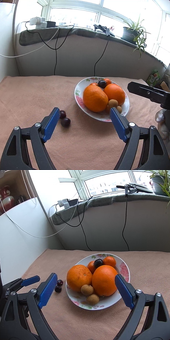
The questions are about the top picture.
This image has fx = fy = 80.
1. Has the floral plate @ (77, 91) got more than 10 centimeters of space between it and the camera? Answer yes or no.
yes
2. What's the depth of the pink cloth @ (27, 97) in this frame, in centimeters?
20.9 centimeters
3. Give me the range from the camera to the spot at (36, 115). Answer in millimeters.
178 millimeters
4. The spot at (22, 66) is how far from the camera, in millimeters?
377 millimeters
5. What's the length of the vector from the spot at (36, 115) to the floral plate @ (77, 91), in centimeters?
14.1 centimeters
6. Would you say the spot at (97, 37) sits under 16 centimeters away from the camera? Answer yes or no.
no
